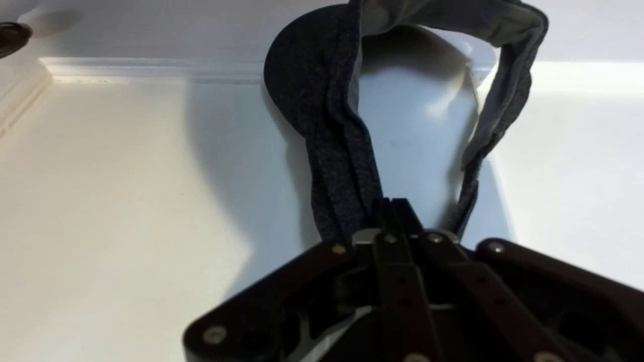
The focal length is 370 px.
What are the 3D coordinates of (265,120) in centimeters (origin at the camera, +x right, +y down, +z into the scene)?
(-4.8, -5.1, 30.2)

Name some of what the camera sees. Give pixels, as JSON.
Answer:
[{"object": "rounded brim", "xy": [301, 70]}]

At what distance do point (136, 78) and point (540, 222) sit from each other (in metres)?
0.355

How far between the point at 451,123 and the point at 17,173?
0.332 m

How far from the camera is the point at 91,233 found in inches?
9.67

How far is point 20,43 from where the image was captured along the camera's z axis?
364 mm

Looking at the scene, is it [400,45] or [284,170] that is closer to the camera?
[284,170]

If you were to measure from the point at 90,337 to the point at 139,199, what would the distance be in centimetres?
9.3

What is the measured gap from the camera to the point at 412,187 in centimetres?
24.7

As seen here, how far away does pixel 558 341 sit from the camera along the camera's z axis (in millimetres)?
77

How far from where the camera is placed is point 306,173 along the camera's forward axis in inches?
10.48

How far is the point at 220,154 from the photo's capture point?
28.3 cm

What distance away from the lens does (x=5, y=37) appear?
36.1 cm

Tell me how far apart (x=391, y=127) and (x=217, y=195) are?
5.43 inches

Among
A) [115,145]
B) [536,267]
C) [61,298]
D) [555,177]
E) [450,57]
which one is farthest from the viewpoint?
[450,57]

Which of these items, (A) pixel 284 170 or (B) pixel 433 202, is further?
(A) pixel 284 170

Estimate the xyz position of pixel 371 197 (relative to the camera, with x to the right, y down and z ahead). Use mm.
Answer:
(22, 7, 177)

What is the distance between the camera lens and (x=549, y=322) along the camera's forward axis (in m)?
0.103
